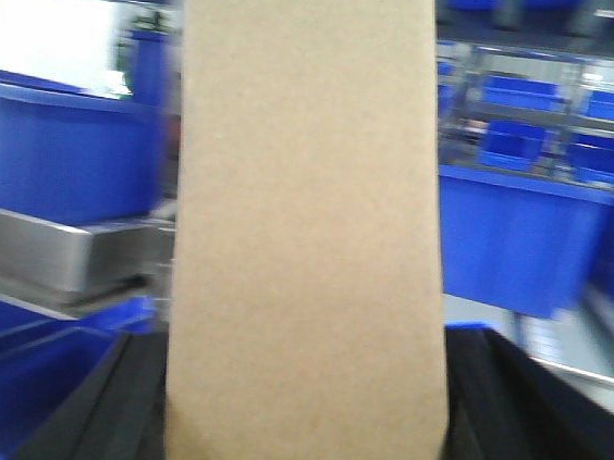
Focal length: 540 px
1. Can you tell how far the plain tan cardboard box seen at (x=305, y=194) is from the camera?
8.6 centimeters
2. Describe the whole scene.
A tall, plain tan object that looks like cardboard stands upright close to the camera, with dark shapes on either side of its lower part. Behind it, out of focus, are many blue containers and panels along with grey metal structures. The setting looks like a warehouse or industrial work area.
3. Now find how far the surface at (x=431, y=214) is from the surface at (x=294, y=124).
2.7 centimeters
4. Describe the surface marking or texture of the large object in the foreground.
Plain and smooth, with faint speckles
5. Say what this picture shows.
A plain tan cardboard-like object fills the middle of the view, with blurry blue bins and metal structures behind it.
